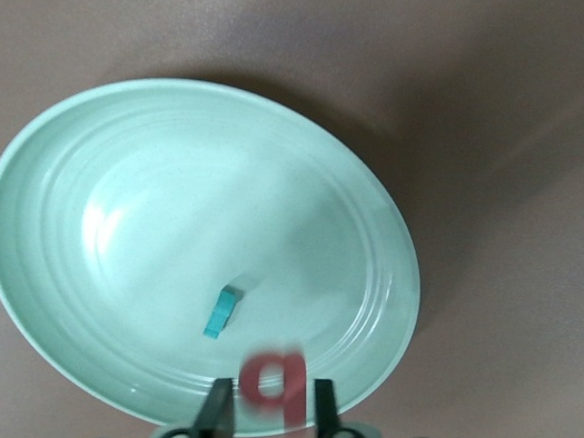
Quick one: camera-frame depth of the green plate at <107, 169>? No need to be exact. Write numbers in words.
Nineteen centimetres
